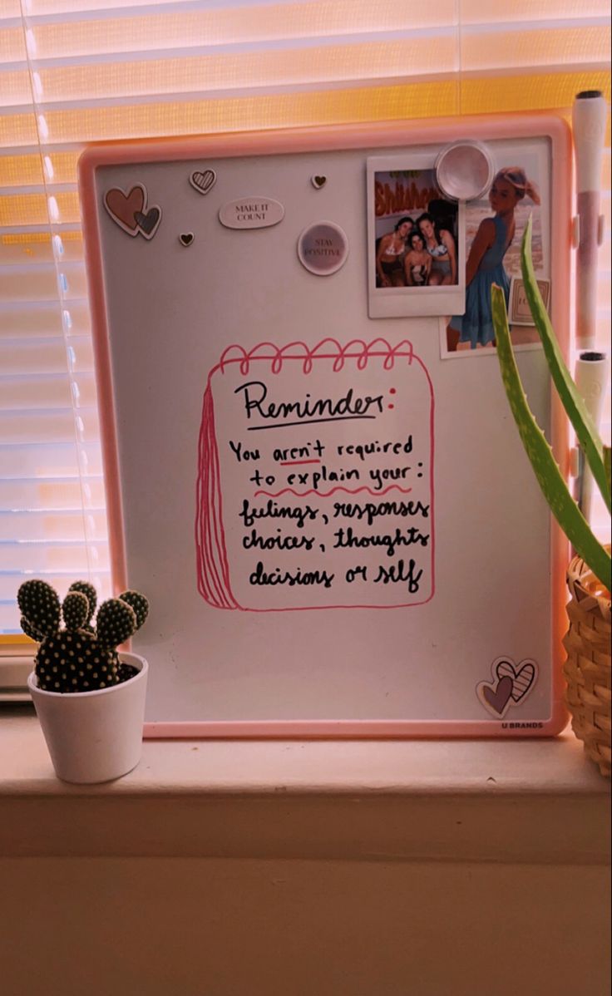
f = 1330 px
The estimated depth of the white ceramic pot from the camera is 753 mm.
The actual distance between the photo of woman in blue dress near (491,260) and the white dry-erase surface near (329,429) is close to 134 mm.
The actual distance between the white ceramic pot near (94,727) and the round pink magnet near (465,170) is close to 377 mm.
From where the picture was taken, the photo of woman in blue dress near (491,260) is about 758 mm away.
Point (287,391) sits 783 mm from the camera.
